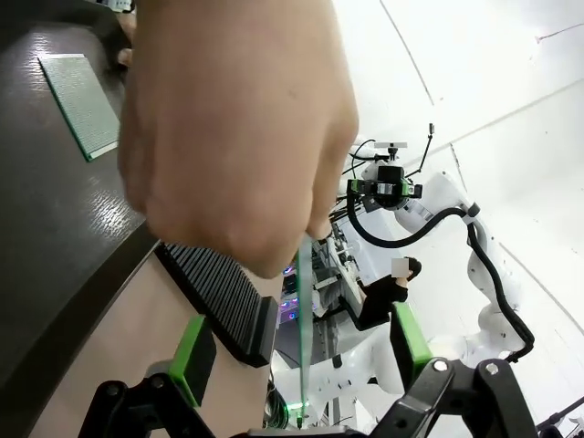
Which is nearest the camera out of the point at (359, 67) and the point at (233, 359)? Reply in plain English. Going with the point at (233, 359).
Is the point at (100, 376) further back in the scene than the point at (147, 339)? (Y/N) N
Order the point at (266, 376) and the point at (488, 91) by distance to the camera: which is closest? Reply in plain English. That's the point at (266, 376).
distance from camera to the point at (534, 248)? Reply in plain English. I'd say 337.9 centimetres.
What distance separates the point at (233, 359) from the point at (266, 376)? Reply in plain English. 11.1 centimetres or so.
